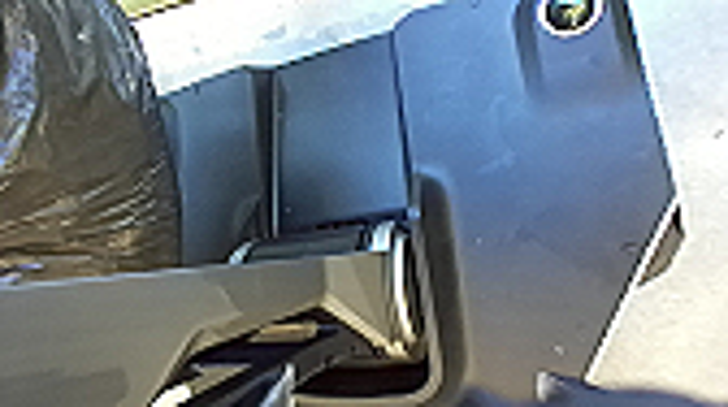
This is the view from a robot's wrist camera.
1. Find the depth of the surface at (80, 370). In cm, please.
13.0 cm, roughly.
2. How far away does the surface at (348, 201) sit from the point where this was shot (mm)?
The camera is 478 mm from the surface at (348, 201).
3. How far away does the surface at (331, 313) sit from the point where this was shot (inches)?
Maybe 11.5 in.
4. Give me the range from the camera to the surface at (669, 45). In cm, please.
The depth is 57.7 cm.
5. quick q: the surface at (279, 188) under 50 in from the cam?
yes
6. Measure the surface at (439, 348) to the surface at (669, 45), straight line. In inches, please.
I'd say 22.5 in.
